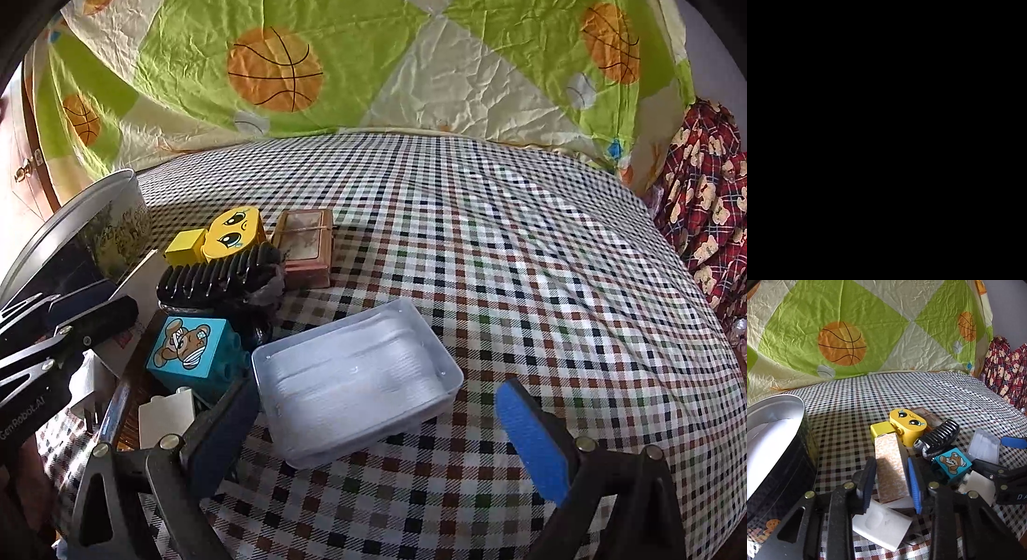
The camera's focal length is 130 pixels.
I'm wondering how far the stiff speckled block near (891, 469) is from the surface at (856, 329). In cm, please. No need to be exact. About 41 centimetres.
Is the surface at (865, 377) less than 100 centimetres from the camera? Yes.
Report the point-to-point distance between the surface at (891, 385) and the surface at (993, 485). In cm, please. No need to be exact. About 35 centimetres.
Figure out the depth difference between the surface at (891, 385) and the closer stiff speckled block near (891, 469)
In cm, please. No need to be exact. About 27 centimetres.
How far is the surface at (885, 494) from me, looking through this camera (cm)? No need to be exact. About 9 centimetres.
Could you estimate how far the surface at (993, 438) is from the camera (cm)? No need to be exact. About 17 centimetres.
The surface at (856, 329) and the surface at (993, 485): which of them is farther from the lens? The surface at (856, 329).
